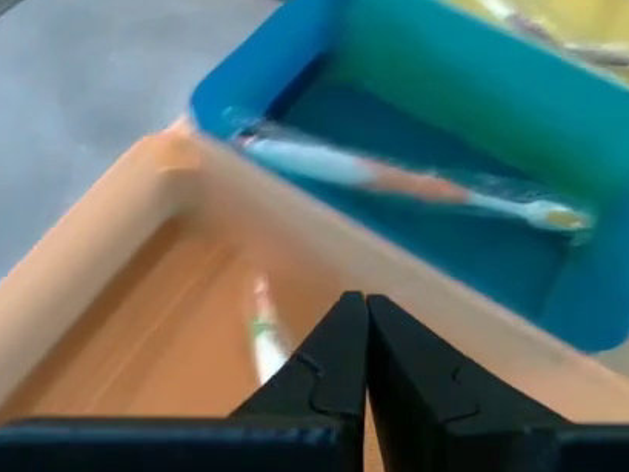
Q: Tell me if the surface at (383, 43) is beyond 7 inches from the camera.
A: Yes
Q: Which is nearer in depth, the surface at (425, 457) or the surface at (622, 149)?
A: It looks like the surface at (425, 457) is nearer.
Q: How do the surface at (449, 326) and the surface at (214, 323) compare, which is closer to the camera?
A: The nearer one is the surface at (449, 326).
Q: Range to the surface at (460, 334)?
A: It's 7.6 inches away.
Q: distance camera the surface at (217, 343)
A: Around 8.8 inches.
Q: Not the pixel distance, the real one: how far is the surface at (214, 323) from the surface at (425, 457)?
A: I'd say 6.9 inches.
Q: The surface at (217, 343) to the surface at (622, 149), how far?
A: That's roughly 8.3 inches.
